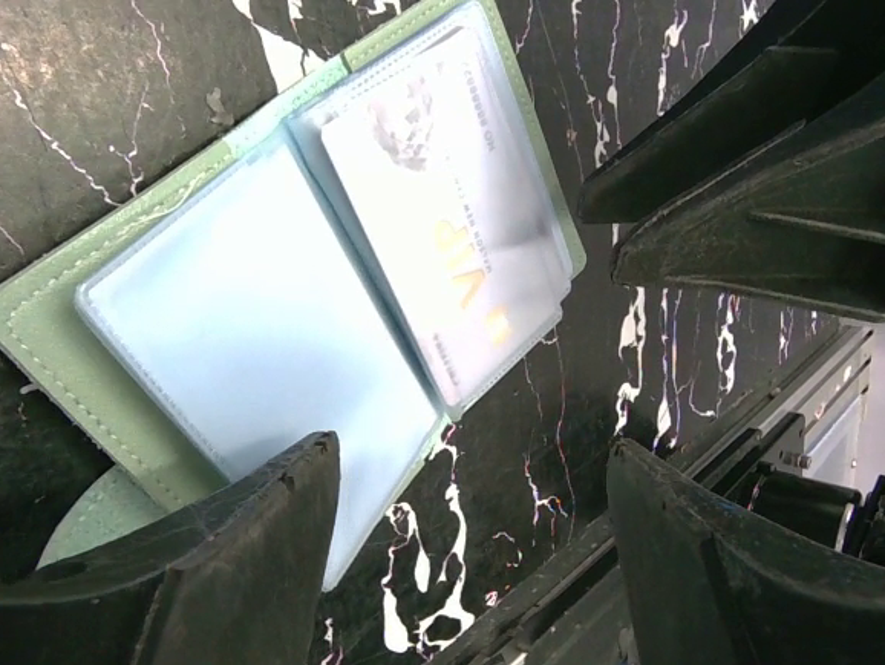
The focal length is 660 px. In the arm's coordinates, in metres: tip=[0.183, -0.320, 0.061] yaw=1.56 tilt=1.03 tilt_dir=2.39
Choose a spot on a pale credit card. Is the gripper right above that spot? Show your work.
Pale credit card: pixel (437, 172)
Going straight down, the gripper lands at: (366, 423)
Offset right in the picture ≈ 0.023 m
Offset up in the picture ≈ 0.065 m
Picture right, in the arm's axes = (cos(yaw), sin(yaw)) = (cos(1.56), sin(1.56)) = (0.011, 1.000)
Picture up, in the arm's axes = (-sin(yaw), cos(yaw)) = (-1.000, 0.011)
Move = offset right × picture right + offset up × picture up = 0.023 × (0.011, 1.000) + 0.065 × (-1.000, 0.011) = (-0.065, 0.024) m
New position = tip + move = (0.183, -0.320) + (-0.065, 0.024) = (0.118, -0.296) m
Length of the move = √((-0.065)² + 0.024²) = 0.069 m
Lined up (within 0.02 m)? 0.069 ≥ 0.02, so no
